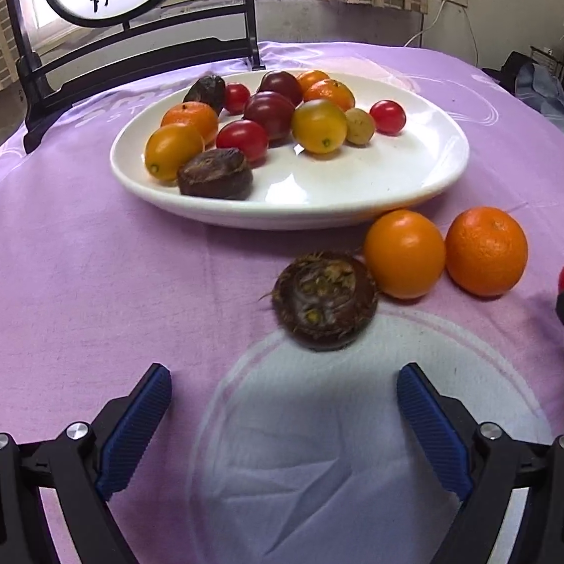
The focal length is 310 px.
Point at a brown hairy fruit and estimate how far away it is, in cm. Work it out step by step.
Location: (325, 300)
Opposite edges: (290, 334), (362, 262)
Apparent size = √((362 - 290)² + (334 - 262)²) = 102 px
Physical size ≈ 4.1 cm
Depth = focal length · physical size / apparent size = 310 · 4.1 / 102 = 12.5 cm
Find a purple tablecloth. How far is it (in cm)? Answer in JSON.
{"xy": [37, 280], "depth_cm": 15.2}
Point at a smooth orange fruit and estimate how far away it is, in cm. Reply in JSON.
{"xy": [403, 253], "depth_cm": 11.6}
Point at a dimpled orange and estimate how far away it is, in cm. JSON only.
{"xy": [485, 250], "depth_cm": 11.7}
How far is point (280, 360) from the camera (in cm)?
12.3
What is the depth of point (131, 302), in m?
0.14
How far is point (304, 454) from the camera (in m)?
0.10
